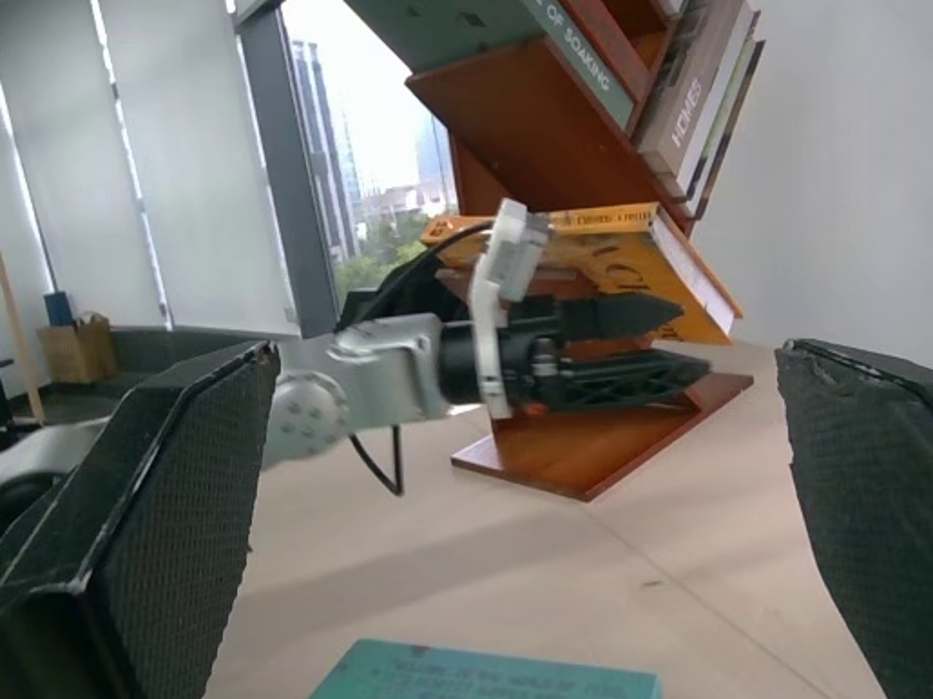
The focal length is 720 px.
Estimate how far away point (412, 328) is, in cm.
39.7
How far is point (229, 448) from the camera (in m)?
0.083
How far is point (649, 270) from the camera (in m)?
0.463
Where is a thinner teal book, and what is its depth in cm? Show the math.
Location: (386, 681)
Edges: (325, 680), (658, 680)
Span in pixels = 658 - 325 = 333 px
Real span ~ 14.7 cm
Distance from the camera = focal length * real span / span in pixels = 720 * 14.7 / 333 = 31.8 cm
